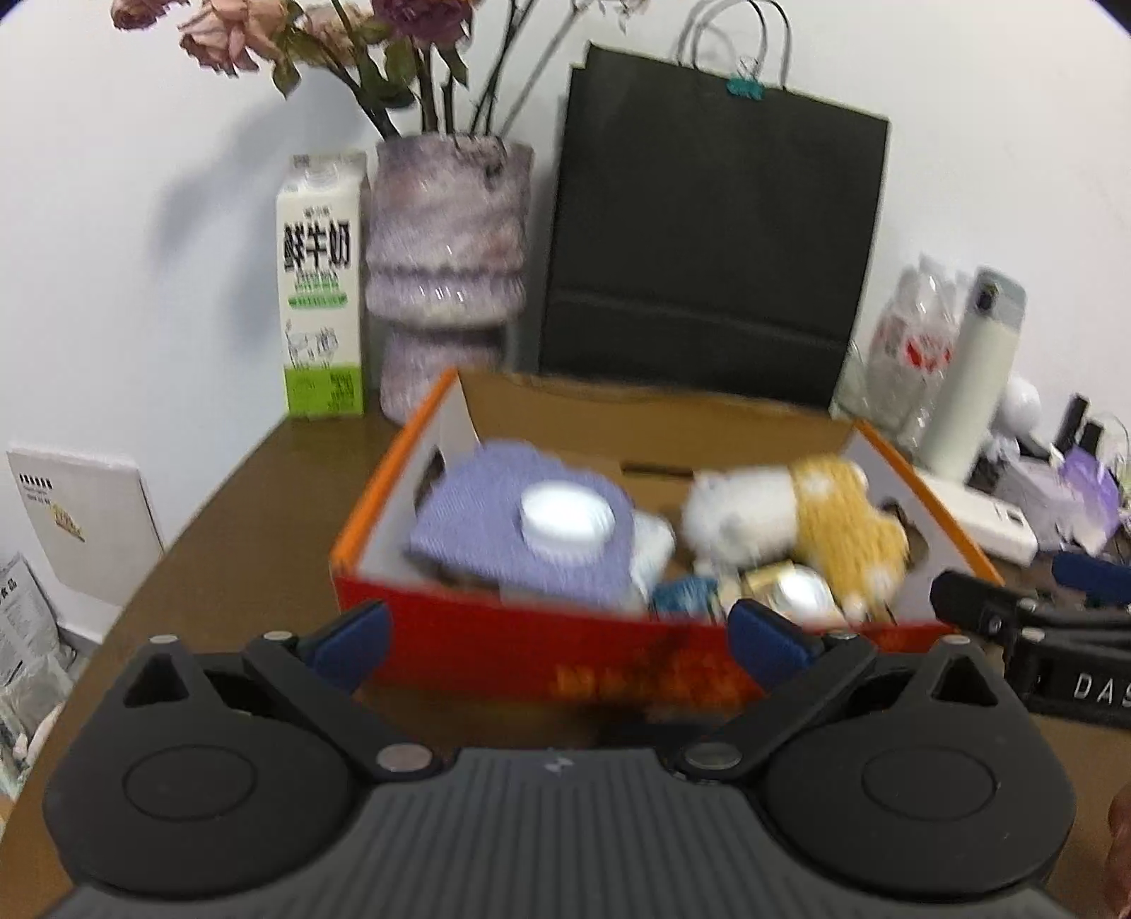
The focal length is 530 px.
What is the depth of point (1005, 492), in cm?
40.0
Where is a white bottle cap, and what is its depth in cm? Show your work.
Location: (567, 522)
Edges: (521, 523), (614, 523)
Apparent size = 614 - 521 = 93 px
Real size ~ 4.2 cm
Distance = focal length * real size / apparent size = 530 * 4.2 / 93 = 23.9 cm
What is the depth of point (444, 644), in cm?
19.5
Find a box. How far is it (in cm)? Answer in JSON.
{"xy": [319, 253], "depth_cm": 37.0}
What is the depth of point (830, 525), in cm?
26.0
